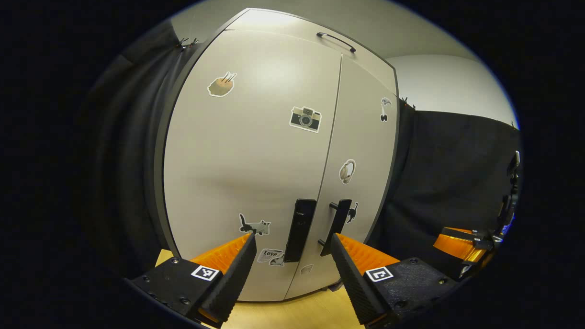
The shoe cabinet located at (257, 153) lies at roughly 10.3 inches from the camera.
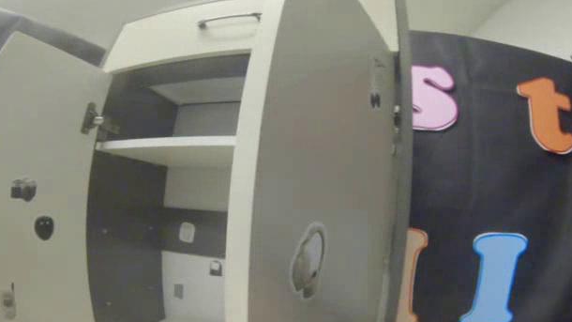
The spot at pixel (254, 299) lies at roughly 5.1 inches from the camera.
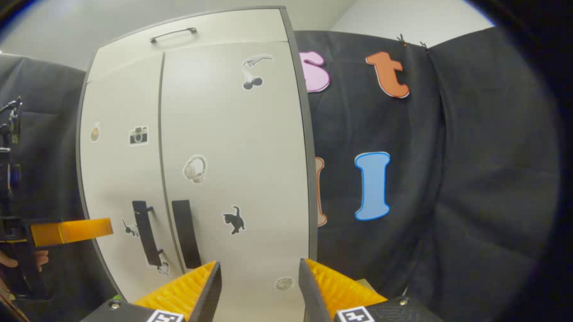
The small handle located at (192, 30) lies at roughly 12.8 inches from the camera.
